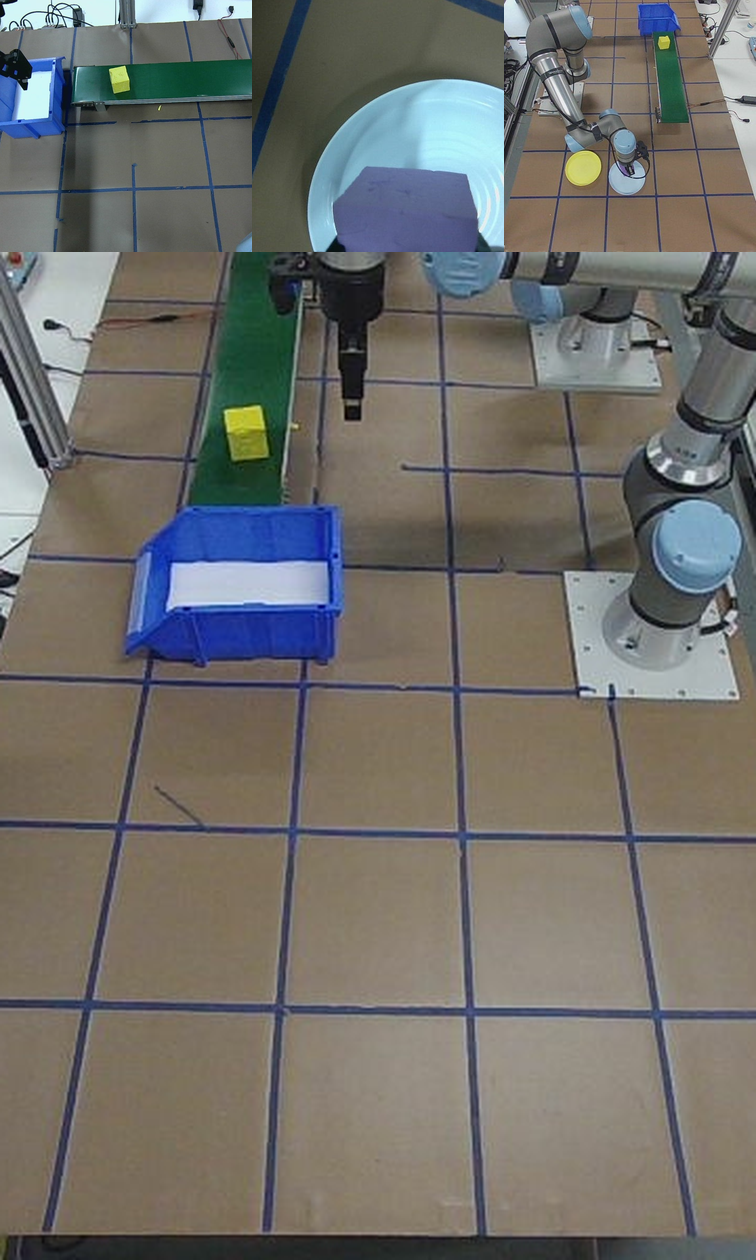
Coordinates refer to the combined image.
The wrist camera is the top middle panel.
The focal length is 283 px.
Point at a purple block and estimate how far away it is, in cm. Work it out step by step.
Position in the image: (407, 221)
Endpoints: (334, 221), (477, 221)
Size in pixels = 477 - 334 = 143 px
Physical size ≈ 5.8 cm
Distance from the camera = focal length × physical size / size in pixels = 283 × 5.8 / 143 = 11.5 cm
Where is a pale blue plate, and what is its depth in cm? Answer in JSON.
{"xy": [480, 155], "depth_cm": 21.0}
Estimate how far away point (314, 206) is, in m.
0.207
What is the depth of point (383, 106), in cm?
20.1
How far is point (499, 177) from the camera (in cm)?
21.2
